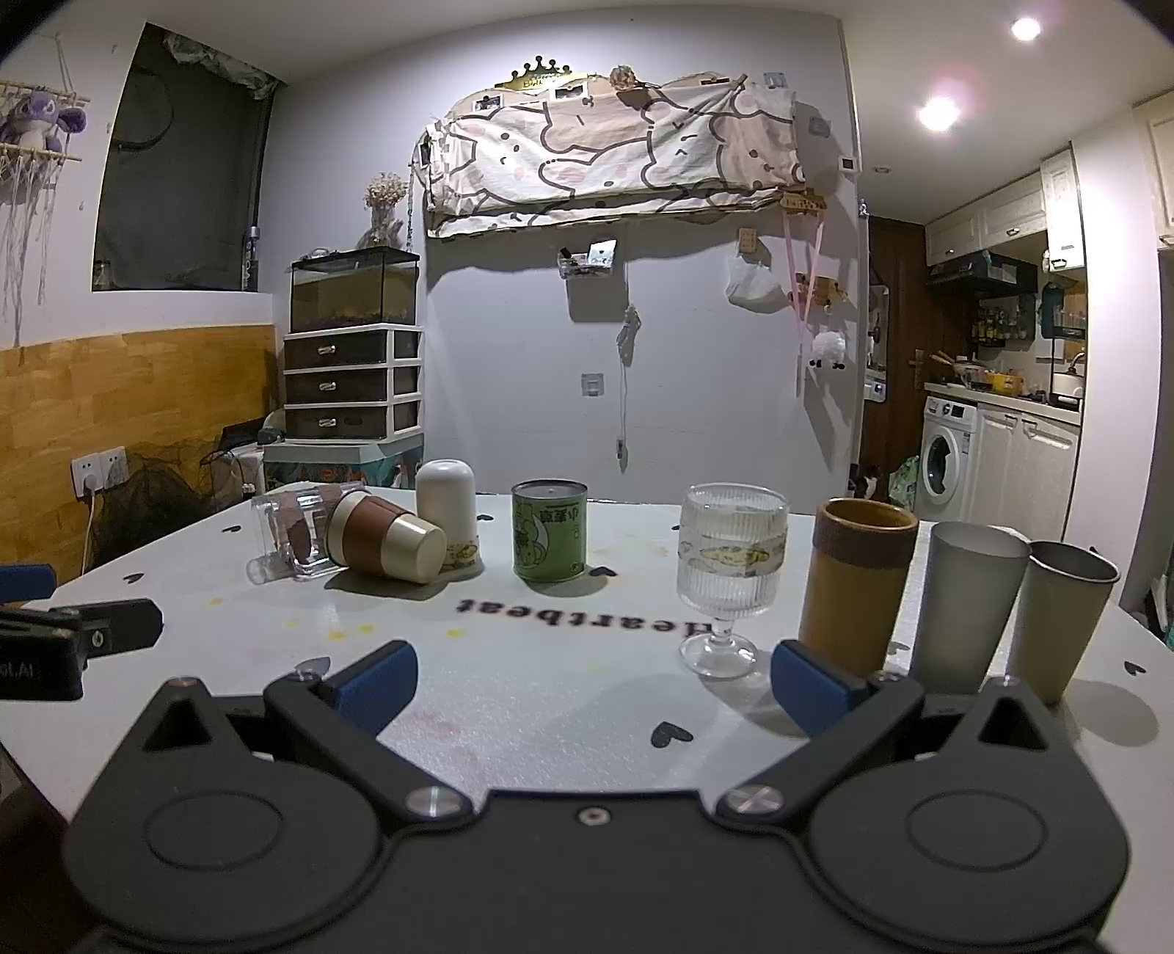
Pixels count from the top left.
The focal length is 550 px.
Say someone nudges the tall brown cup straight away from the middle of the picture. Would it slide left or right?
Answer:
right
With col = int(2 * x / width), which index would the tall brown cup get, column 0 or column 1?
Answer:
column 1
